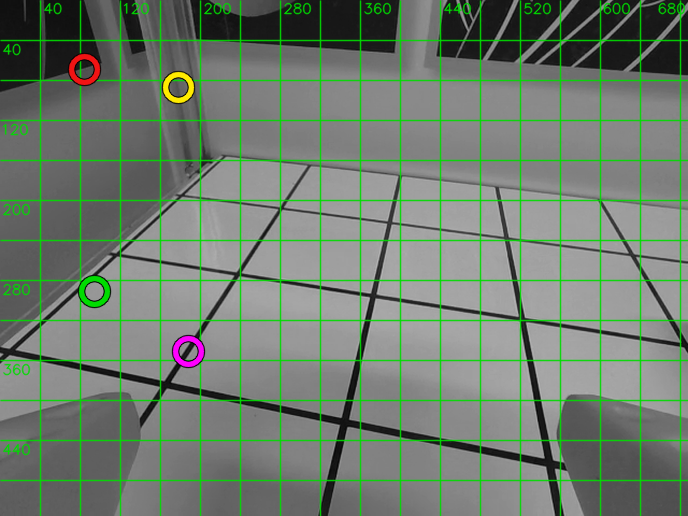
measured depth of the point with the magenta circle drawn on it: 9.8 inches
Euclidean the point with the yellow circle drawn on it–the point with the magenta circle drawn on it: 13.1 inches
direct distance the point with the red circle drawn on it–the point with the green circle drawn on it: 7.9 inches
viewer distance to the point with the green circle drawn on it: 11.4 inches
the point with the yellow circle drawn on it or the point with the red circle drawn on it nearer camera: the point with the red circle drawn on it
